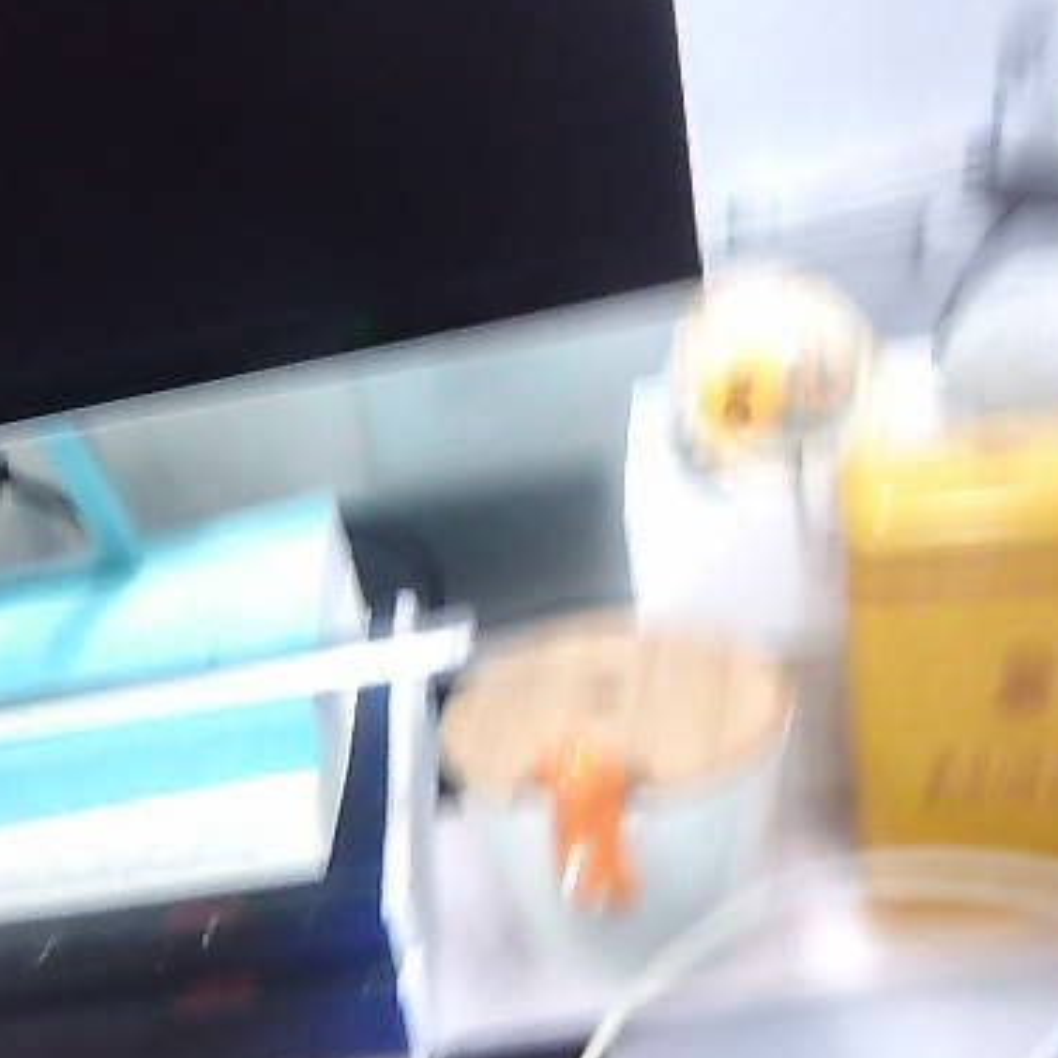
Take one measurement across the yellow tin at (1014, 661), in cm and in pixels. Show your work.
True span ~ 13.3 cm
Edge pixels: (1014, 420), (1014, 845)
Span in pixels = 845 - 420 = 425 px
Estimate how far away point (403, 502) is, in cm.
61.3
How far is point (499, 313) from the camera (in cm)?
41.3
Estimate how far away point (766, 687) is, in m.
0.380
